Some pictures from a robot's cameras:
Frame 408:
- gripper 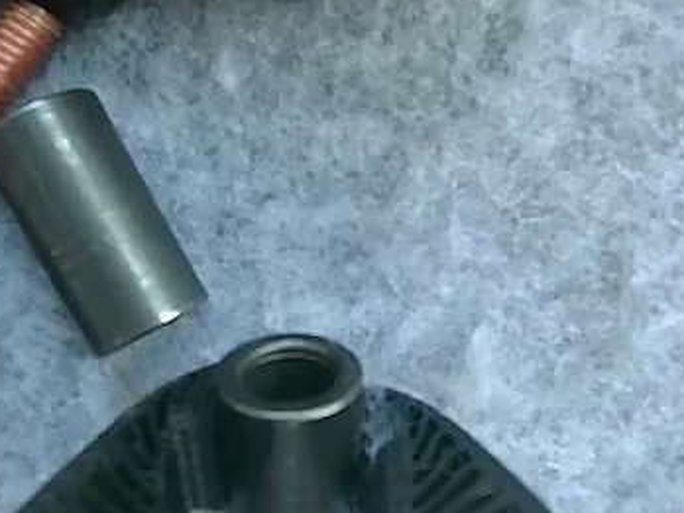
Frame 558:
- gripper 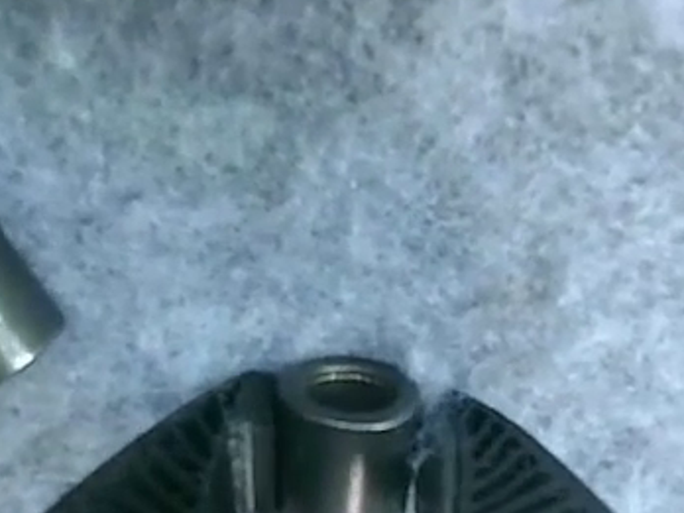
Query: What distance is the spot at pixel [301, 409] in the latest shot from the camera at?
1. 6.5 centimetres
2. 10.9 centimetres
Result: 2
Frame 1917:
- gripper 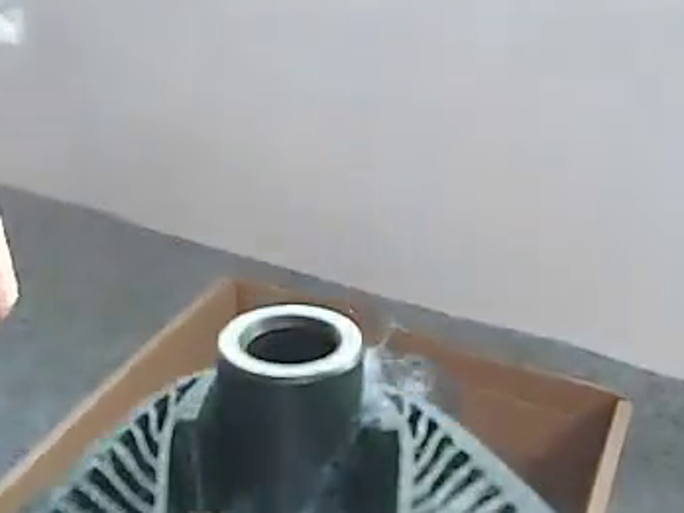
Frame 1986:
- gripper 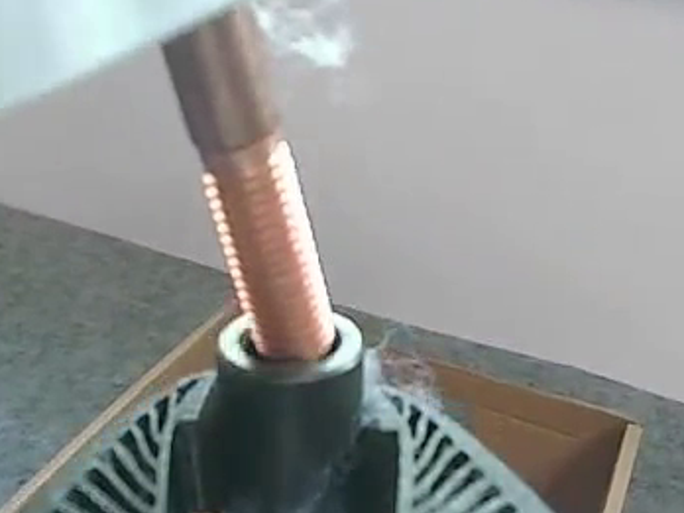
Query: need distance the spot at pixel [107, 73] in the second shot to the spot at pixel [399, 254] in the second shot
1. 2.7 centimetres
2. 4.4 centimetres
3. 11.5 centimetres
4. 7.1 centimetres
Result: 2
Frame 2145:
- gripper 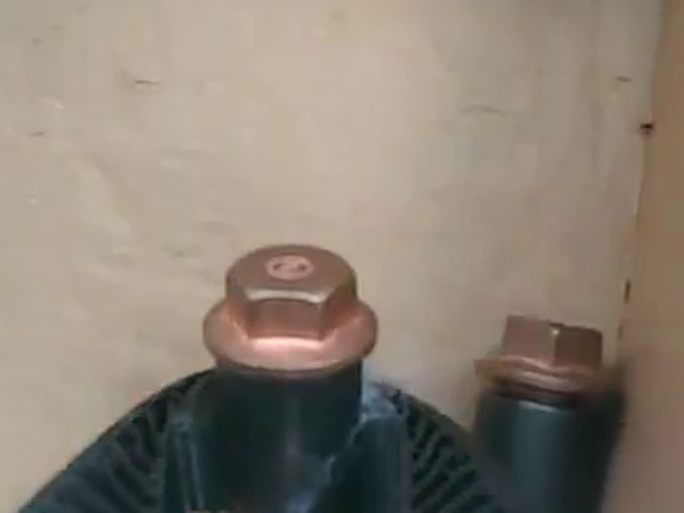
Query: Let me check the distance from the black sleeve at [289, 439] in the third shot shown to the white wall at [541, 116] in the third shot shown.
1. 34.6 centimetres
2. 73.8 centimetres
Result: 1
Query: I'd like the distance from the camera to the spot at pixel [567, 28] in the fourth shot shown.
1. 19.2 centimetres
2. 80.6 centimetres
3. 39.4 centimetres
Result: 3
